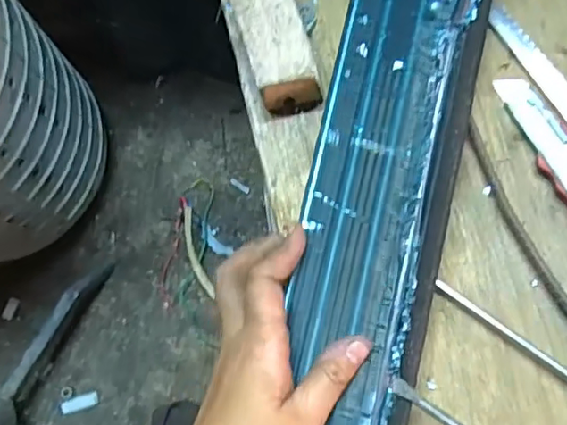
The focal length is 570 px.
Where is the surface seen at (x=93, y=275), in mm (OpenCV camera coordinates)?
(-227, 76, 698)

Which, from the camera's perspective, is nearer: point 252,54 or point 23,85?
point 252,54

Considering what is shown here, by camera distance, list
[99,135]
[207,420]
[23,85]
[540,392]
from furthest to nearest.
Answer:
[99,135]
[23,85]
[540,392]
[207,420]

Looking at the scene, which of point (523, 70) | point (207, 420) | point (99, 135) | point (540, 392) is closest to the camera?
point (207, 420)

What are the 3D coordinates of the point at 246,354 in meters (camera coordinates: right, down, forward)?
(-0.018, 0.074, 0.296)

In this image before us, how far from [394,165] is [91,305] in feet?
1.69

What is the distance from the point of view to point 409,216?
12.67 inches

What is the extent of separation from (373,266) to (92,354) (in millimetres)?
501

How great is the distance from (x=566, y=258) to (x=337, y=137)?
0.16 metres

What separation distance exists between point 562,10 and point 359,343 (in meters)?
0.26

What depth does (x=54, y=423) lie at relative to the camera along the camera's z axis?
687mm

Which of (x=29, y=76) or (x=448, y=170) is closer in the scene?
(x=448, y=170)

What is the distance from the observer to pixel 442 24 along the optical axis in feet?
1.12

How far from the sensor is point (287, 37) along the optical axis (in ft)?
1.17

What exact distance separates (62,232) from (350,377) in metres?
0.51

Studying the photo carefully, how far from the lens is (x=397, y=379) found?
0.31 metres

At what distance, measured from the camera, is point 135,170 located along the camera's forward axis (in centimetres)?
75.2

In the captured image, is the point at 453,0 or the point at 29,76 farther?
the point at 29,76

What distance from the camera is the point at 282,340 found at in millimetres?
296

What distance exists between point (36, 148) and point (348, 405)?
16.04 inches

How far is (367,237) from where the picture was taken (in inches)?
12.88

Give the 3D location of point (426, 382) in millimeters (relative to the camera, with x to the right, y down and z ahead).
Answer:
(84, 100, 330)

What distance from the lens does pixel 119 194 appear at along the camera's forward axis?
0.74 meters
